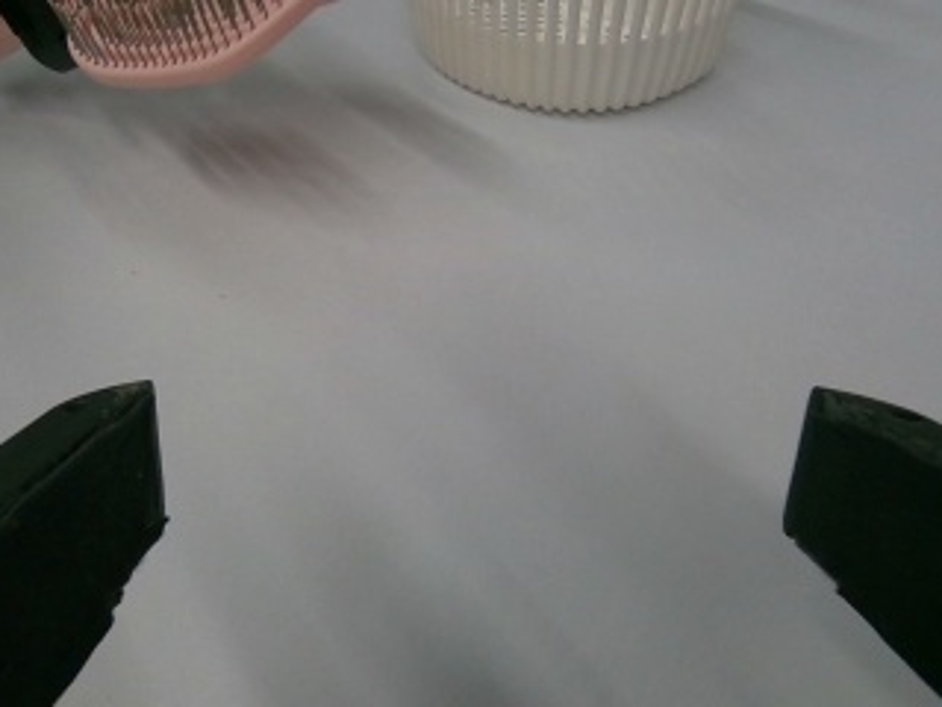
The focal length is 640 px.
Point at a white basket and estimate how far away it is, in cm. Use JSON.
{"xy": [554, 54], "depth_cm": 24.7}
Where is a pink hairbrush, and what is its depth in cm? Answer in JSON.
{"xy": [136, 42], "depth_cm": 21.4}
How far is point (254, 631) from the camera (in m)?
0.147
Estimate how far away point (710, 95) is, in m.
0.265
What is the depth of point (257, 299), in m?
0.216
